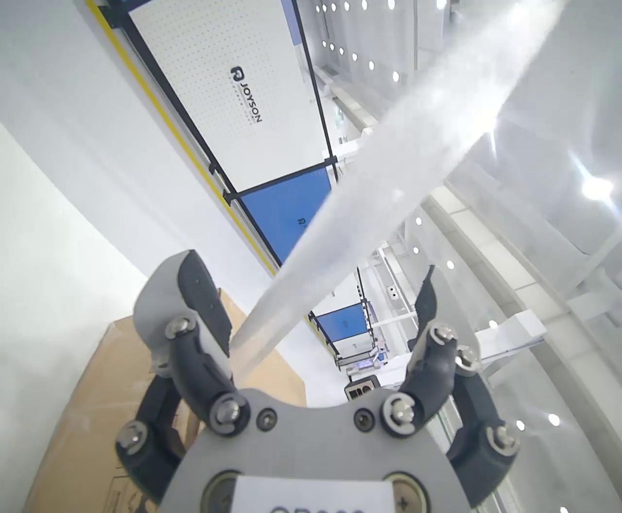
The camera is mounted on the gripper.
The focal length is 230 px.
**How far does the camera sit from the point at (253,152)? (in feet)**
6.7 feet.

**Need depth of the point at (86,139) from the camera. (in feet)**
3.2 feet.

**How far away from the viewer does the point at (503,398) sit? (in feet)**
18.4 feet.

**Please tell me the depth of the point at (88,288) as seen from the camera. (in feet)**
0.9 feet.

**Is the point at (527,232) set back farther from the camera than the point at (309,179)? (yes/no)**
Yes.

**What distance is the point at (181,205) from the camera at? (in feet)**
5.1 feet.

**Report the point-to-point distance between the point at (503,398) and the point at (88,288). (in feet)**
27.1 feet.

